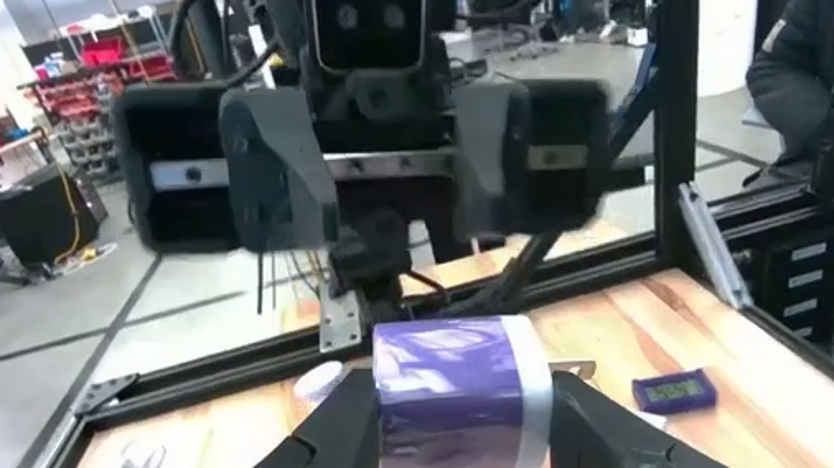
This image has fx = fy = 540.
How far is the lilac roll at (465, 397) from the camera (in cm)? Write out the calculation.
True size ≈ 3.0 cm
Opposite edges: (379, 402), (552, 393)
Apparent size = √((552 − 379)² + (402 − 393)²) = 173 px
Depth = focal length × true size ÷ apparent size = 540 × 3.0 ÷ 173 = 9.4 cm
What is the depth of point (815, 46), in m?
1.116
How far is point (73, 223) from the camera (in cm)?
359.4
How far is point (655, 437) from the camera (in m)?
0.077
